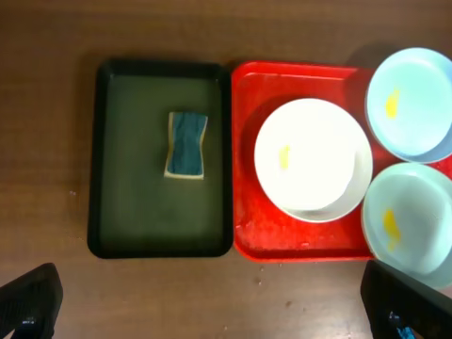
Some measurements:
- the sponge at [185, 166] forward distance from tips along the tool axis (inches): 12
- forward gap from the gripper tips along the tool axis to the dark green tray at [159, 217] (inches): 11
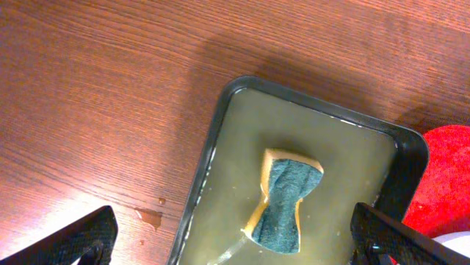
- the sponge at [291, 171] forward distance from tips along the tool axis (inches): 4
